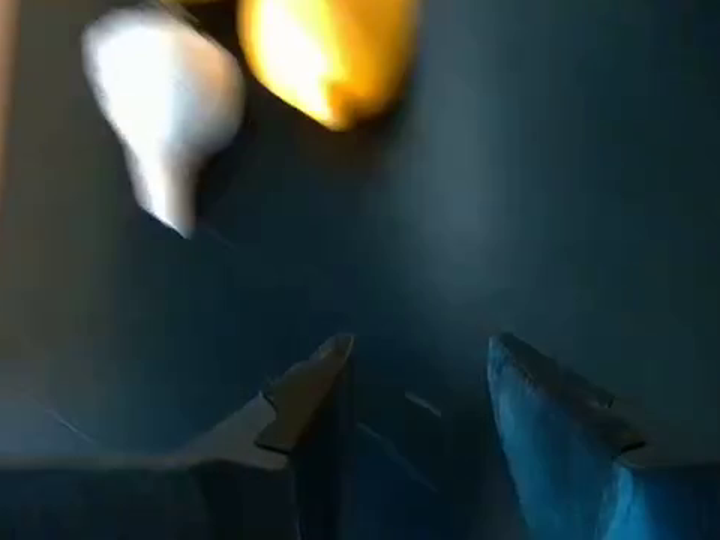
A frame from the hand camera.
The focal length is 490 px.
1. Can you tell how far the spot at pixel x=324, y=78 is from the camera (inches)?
It's 5.9 inches away.
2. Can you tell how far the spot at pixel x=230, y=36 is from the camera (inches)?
It's 7.5 inches away.
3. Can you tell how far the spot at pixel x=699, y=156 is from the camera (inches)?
It's 6.3 inches away.
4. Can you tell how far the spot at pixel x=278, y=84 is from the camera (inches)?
It's 6.1 inches away.
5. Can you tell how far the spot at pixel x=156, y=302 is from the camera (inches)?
It's 6.9 inches away.
